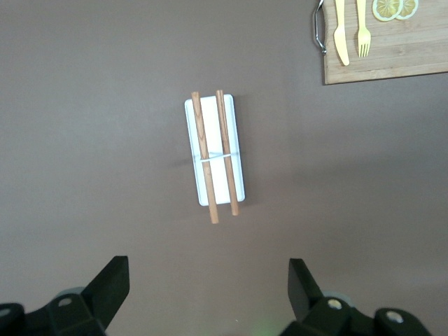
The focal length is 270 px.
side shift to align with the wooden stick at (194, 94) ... Left: 1.7 inches.
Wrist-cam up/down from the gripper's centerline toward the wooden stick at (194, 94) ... Up.
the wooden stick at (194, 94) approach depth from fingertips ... 12.6 inches.
